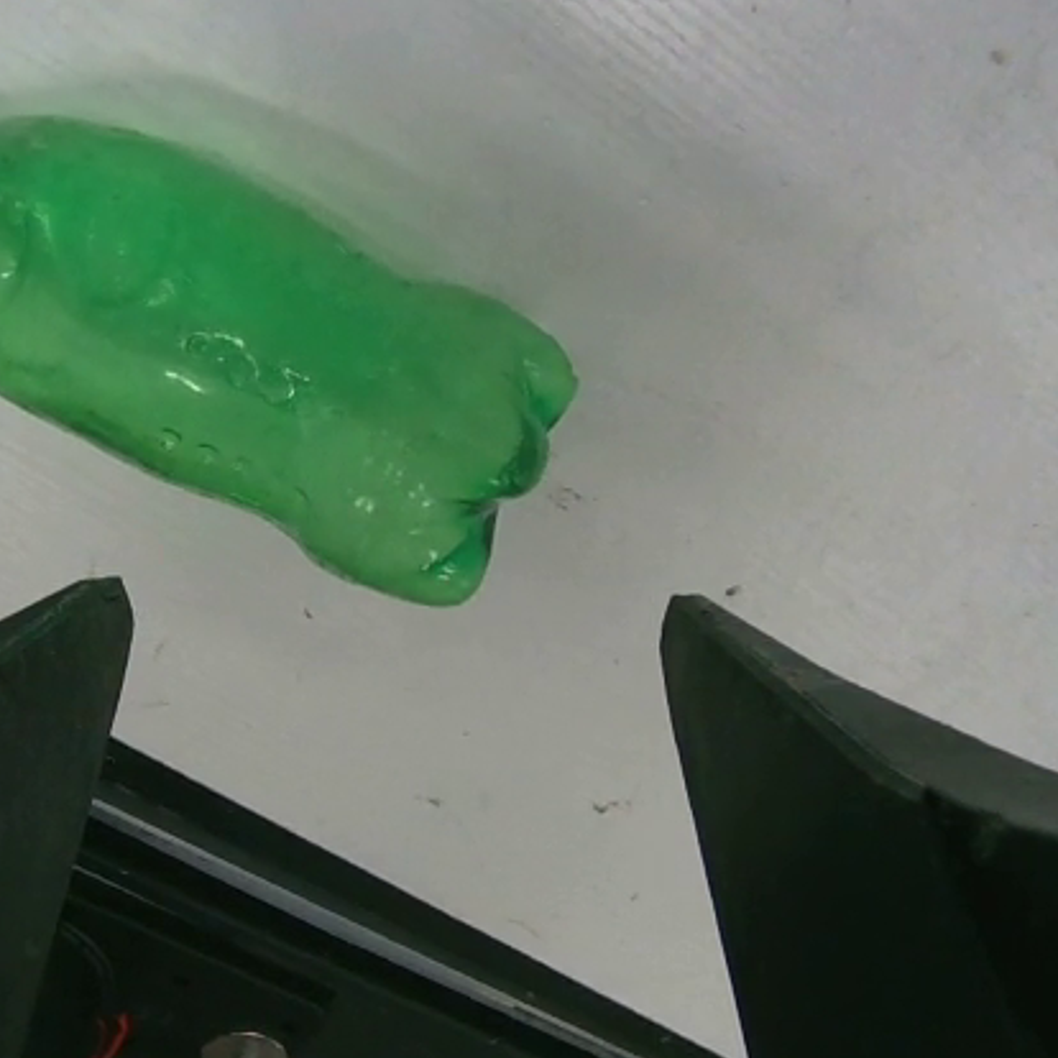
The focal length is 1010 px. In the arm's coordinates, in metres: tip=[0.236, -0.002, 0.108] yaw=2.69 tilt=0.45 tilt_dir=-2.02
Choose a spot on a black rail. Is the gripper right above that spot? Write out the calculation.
Black rail: pixel (251, 944)
Spot straight below the gripper: (399, 515)
Gap right in the picture ≈ -0.053 m
Gap up in the picture ≈ -0.193 m
Picture right, in the arm's axes = (cos(yaw), sin(yaw)) = (cos(2.69), sin(2.69)) = (-0.900, 0.436)
Picture up, in the arm's axes = (-sin(yaw), cos(yaw)) = (-0.436, -0.900)
Move = gap right × picture right + gap up × picture up = -0.053 × (-0.900, 0.436) + (-0.193) × (-0.436, -0.900) = (0.132, 0.151) m
Goal = tip + move = (0.236, -0.002) + (0.132, 0.151) = (0.368, 0.149) m
Length of the move = √(0.132² + 0.151²) = 0.201 m
Lined up (within 0.02 m)? 0.201 ≥ 0.02, so no
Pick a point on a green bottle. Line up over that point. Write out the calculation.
Green bottle: pixel (223, 356)
Spot straight below the gripper: (399, 515)
Gap right in the picture ≈ -0.029 m
Gap up in the picture ≈ 0.028 m
Picture right, in the arm's axes = (cos(yaw), sin(yaw)) = (cos(2.69), sin(2.69)) = (-0.900, 0.436)
Picture up, in the arm's axes = (-sin(yaw), cos(yaw)) = (-0.436, -0.900)
Move = gap right × picture right + gap up × picture up = -0.029 × (-0.900, 0.436) + 0.028 × (-0.436, -0.900) = (0.014, -0.038) m
Goal = tip + move = (0.236, -0.002) + (0.014, -0.038) = (0.250, -0.040) m
Length of the move = √(0.014² + (-0.038)²) = 0.040 m
Lined up to begin with (within 0.02 m)? 0.040 ≥ 0.02, so no
